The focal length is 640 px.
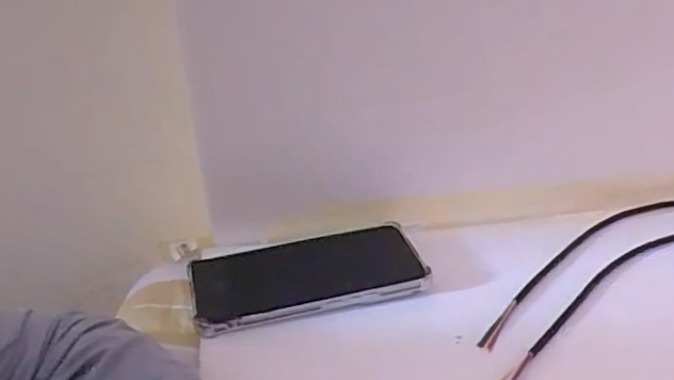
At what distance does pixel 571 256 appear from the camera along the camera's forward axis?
47.5cm

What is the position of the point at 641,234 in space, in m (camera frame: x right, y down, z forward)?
(0.237, 0.034, 0.497)

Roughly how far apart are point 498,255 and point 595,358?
0.363ft

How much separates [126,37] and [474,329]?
316 mm

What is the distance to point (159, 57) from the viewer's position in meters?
0.456

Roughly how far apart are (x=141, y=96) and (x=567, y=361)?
361 mm

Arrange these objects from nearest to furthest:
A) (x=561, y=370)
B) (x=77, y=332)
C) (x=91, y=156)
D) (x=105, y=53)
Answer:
1. (x=77, y=332)
2. (x=561, y=370)
3. (x=105, y=53)
4. (x=91, y=156)

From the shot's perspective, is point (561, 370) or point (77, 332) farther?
point (561, 370)

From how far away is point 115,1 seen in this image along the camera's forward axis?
0.440 meters

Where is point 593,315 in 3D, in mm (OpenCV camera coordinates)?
(171, 83, 425)

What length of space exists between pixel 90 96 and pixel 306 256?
0.220m

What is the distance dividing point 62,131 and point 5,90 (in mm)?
55

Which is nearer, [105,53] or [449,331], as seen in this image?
[449,331]

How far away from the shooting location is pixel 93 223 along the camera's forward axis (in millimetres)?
601

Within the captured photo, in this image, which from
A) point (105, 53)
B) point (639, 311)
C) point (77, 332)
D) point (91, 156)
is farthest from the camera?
point (91, 156)

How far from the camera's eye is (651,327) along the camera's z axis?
417 millimetres

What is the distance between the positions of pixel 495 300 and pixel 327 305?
11.5 cm

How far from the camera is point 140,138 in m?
0.534

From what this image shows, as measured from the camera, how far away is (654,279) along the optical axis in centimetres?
45.5

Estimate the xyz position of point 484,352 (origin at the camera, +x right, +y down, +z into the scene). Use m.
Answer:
(0.093, 0.103, 0.402)

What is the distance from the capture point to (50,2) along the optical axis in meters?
0.466

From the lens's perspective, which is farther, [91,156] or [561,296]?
[91,156]

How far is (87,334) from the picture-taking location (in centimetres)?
34.5
